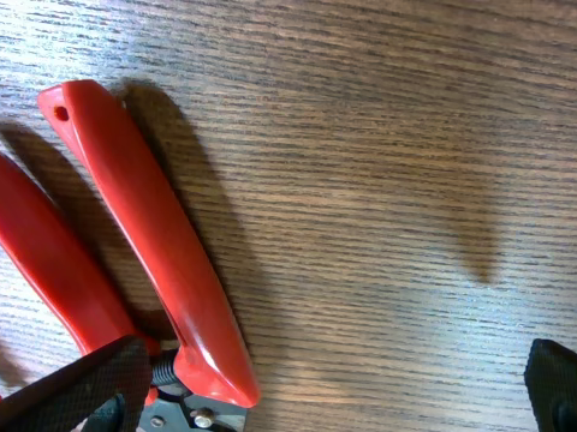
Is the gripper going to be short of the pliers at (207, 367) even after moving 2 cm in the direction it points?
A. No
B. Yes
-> A. No
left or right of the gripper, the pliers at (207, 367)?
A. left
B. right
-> A. left
